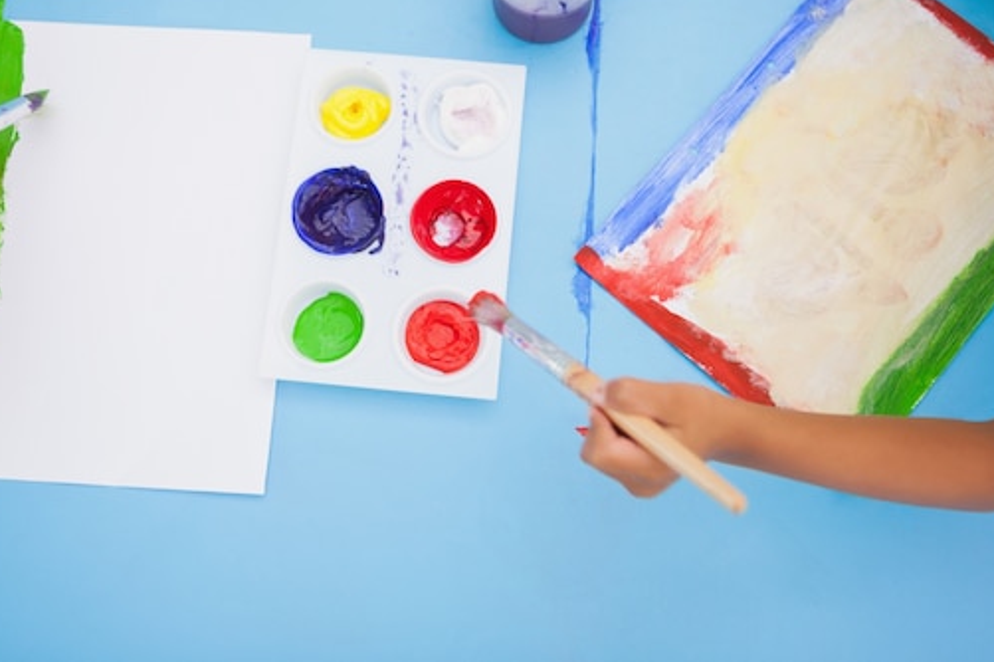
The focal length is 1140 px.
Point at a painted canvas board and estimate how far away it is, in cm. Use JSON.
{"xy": [846, 201], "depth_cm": 72.0}
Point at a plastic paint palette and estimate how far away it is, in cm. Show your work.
Location: (393, 224)
Opposite edges: (365, 387), (424, 58)
Span in the image = √((424 - 365)² + (387 - 58)²) = 334 px
Real span ≈ 21.1 cm
Depth = focal length × real span / span in the image = 1140 × 21.1 / 334 = 72.0 cm
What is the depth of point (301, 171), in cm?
73.0
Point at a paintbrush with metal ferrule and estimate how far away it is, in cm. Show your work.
Location: (587, 391)
Opposite edges: (472, 298), (745, 508)
Span in the image = √((745 - 472)² + (508 - 298)²) = 344 px
Real span ≈ 17.9 cm
Depth = focal length × real span / span in the image = 1140 × 17.9 / 344 = 59.3 cm
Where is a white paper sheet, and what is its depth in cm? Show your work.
Location: (135, 262)
Opposite edges: (99, 484), (179, 32)
Span in the image = √((179 - 99)² + (484 - 32)²) = 459 px
Real span ≈ 29.4 cm
Depth = focal length × real span / span in the image = 1140 × 29.4 / 459 = 73.0 cm
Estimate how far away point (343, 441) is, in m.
0.704
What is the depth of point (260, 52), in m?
0.761
